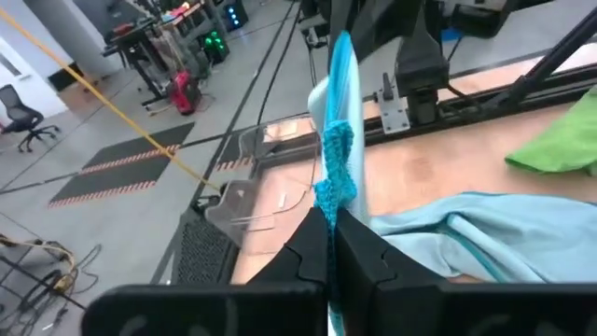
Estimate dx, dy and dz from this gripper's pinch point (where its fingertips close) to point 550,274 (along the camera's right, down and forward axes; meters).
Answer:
(0.266, 0.096, 0.220)

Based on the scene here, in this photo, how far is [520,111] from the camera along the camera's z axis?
544 millimetres

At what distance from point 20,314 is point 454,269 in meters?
2.599

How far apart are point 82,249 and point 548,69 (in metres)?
2.771

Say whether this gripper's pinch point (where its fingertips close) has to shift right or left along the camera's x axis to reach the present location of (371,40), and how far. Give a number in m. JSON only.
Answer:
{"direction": "right", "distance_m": 0.037}

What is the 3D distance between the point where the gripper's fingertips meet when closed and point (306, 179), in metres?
0.502

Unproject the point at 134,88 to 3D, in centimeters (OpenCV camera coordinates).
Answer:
(-263.3, -130.5, 475.3)

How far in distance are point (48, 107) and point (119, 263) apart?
4.329 meters

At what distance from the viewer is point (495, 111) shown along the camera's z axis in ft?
1.813

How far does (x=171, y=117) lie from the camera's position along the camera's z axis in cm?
356.4

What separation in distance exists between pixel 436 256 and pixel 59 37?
6.163 m

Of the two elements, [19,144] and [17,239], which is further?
[19,144]

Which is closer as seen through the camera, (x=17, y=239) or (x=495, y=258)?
(x=495, y=258)

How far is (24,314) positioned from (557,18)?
14.337ft

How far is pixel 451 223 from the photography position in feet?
1.254

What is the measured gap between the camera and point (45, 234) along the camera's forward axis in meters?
2.559

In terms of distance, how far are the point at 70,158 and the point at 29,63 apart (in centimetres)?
205.3

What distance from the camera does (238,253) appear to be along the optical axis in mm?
528

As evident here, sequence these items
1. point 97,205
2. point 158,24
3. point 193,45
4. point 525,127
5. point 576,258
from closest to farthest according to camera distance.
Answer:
point 576,258
point 525,127
point 97,205
point 158,24
point 193,45

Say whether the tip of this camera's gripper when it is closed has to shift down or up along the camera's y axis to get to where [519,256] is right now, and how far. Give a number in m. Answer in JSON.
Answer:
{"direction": "down", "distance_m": 0.080}

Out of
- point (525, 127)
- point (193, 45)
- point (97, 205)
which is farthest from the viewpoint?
point (193, 45)

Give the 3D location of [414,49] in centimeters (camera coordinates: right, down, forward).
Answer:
(19.2, -20.5, 50.6)

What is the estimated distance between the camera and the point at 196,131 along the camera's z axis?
9.880 feet

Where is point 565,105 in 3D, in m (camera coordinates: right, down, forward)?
(0.461, -0.112, 0.519)

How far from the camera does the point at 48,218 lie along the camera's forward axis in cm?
274.8

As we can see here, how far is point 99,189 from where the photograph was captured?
2.851m

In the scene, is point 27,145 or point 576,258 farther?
point 27,145
